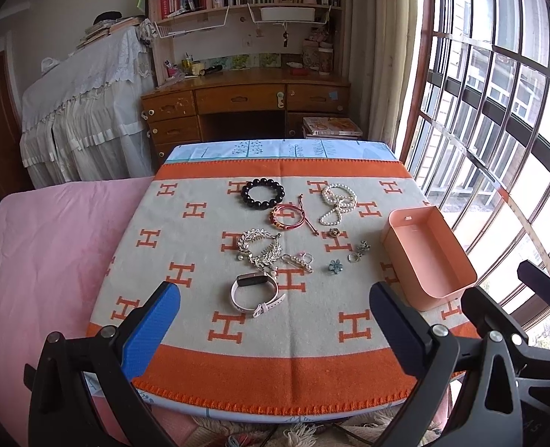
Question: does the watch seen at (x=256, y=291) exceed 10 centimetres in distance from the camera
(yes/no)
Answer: yes

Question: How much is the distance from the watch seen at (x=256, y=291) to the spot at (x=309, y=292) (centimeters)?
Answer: 7.7 centimetres

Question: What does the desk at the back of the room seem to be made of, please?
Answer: The desk seems to be made of wood.

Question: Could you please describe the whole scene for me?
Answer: A table covered with a cream and orange cloth patterned with H shapes holds several bracelets, small pieces of jewellery and an open pink container. Behind it is a wooden desk with drawers and a shelf above, with a pink-covered surface to the left and a barred window to the right. Dark gripper arms, with blue pads visible on the left one, reach in from the lower edges.

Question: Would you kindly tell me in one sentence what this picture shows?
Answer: The picture shows an assortment of jewellery and a pink container laid out on a cloth-covered table in a room, with gripper arms in the foreground.

